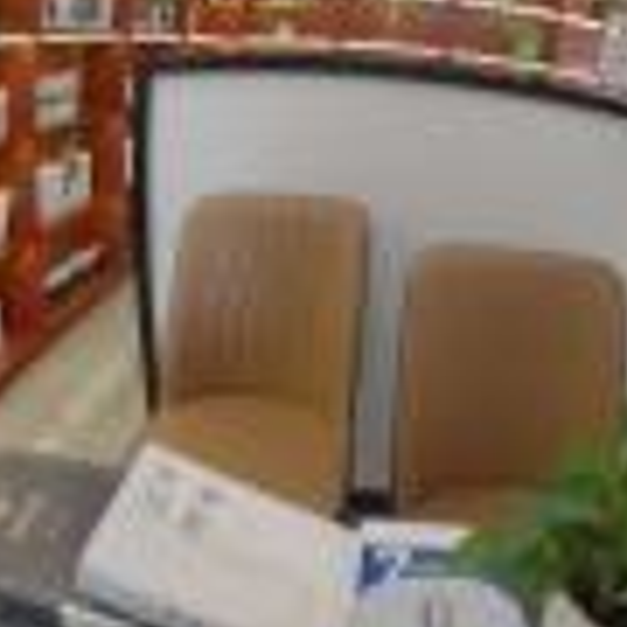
depth reading for the spot at x=73, y=205: 2.8m
the spot at x=310, y=31 depth (from camera): 4.3m
depth gap the spot at x=59, y=372 vs the spot at x=296, y=101: 1.2m
the spot at x=219, y=149 depth value: 1.3m
the spot at x=477, y=94 camera depth: 1.2m
estimated depth of the spot at x=289, y=135: 1.3m
